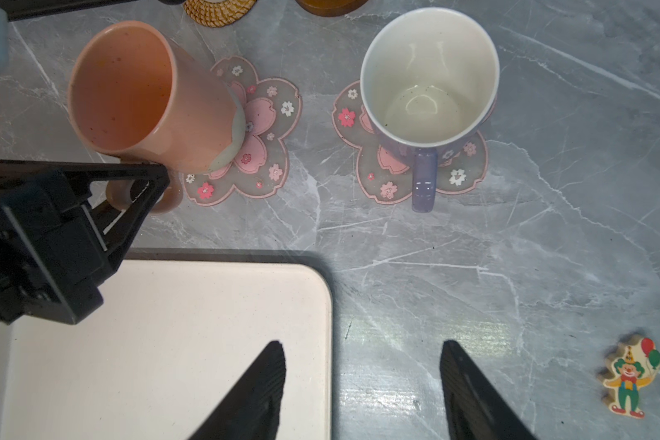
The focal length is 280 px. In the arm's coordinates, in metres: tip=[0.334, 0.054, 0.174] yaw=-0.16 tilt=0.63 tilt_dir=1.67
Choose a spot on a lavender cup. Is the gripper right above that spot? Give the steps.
Lavender cup: pixel (429, 79)
Spot straight below the gripper: (392, 280)
Error right in the image ≈ 0.038 m
Error up in the image ≈ 0.164 m
Image right, in the arm's axes = (cos(yaw), sin(yaw)) = (cos(-0.16), sin(-0.16)) = (0.987, -0.159)
Image up, in the arm's axes = (-sin(yaw), cos(yaw)) = (0.159, 0.987)
Move = error right * image right + error up * image up = 0.038 * (0.987, -0.159) + 0.164 * (0.159, 0.987) = (0.064, 0.156) m
Goal = tip + move = (0.334, 0.054) + (0.064, 0.156) = (0.398, 0.210) m
Distance to move = sqrt(0.064^2 + 0.156^2) = 0.169 m
Lined up (within 0.02 m)? 0.169 >= 0.02, so no
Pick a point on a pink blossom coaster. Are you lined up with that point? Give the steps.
Pink blossom coaster: pixel (270, 105)
Spot straight below the gripper: (392, 280)
Error right in the image ≈ -0.123 m
Error up in the image ≈ 0.165 m
Image right, in the arm's axes = (cos(yaw), sin(yaw)) = (cos(-0.16), sin(-0.16)) = (0.987, -0.159)
Image up, in the arm's axes = (-sin(yaw), cos(yaw)) = (0.159, 0.987)
Move = error right * image right + error up * image up = -0.123 * (0.987, -0.159) + 0.165 * (0.159, 0.987) = (-0.095, 0.182) m
Goal = tip + move = (0.334, 0.054) + (-0.095, 0.182) = (0.239, 0.236) m
Distance to move = sqrt((-0.095)^2 + 0.182^2) = 0.205 m
Lined up (within 0.02 m)? 0.205 >= 0.02, so no
